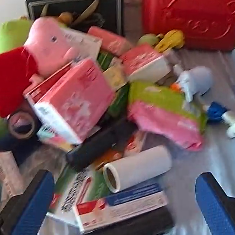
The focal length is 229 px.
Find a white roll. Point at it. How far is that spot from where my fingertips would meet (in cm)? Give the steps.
Where the fingertips would meet: at (121, 172), depth ≈ 13.1 cm
White roll: at (137, 168), depth ≈ 33.8 cm
Forward = object depth − fingertip depth = 33.8 − 13.1 = 20.7 cm
Right of the fingertips ≈ 2.4 cm
Down from the fingertips ≈ 4.9 cm
Distance = √(forward² + right² + down²) = √(20.7² + 2.4² + 4.9²) = 21.4 cm
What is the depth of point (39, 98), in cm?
34.8
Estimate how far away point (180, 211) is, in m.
0.325
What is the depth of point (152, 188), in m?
0.329
